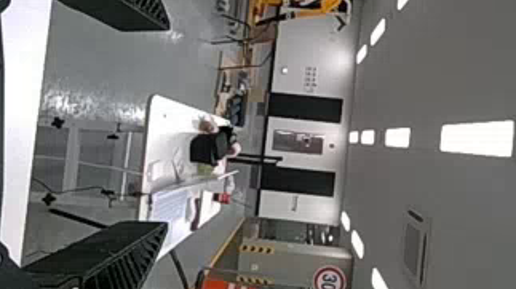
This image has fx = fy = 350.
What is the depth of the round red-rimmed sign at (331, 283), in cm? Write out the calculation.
Real size ~ 45.5 cm
Edges: (313, 283), (345, 283)
Size in the image = 345 - 313 = 32 px
Distance from the camera = focal length * real size / size in the image = 350 * 45.5 / 32 = 497.7 cm
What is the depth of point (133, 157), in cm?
236.5
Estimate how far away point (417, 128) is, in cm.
443.5
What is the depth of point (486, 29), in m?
2.995
